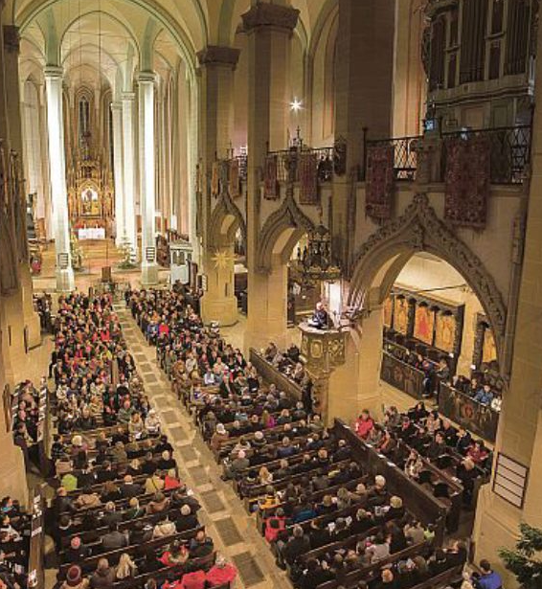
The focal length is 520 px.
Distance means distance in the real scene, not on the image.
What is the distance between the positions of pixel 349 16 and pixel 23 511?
11770 mm

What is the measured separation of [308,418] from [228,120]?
13107 millimetres

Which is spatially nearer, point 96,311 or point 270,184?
point 270,184

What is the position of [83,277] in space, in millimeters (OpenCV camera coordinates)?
(-11088, -1031, 30165)

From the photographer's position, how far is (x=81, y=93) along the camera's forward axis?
142ft

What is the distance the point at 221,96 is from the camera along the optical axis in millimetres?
20202

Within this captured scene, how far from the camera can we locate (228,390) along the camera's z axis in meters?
14.0

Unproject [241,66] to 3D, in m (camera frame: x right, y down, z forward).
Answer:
(-1.40, -10.91, 24.25)

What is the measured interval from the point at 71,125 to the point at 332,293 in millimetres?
38767

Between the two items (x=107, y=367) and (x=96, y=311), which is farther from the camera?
(x=96, y=311)

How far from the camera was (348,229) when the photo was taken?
12.0 metres

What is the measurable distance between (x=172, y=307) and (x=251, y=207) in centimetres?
658

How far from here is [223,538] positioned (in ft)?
30.7

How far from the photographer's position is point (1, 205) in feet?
38.7

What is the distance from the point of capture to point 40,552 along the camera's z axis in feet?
25.9

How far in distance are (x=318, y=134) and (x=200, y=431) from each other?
14104 millimetres

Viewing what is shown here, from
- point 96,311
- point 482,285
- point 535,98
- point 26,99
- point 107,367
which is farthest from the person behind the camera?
point 26,99

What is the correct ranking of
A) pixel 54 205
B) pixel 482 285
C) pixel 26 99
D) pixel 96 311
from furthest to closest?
pixel 26 99, pixel 54 205, pixel 96 311, pixel 482 285

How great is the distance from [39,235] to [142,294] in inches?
824

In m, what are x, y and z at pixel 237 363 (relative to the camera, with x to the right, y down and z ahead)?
(-1.00, 2.05, 15.57)

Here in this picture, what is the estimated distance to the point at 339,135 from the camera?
38.9ft

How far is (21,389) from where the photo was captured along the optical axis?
1367cm

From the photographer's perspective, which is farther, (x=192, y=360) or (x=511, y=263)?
(x=192, y=360)
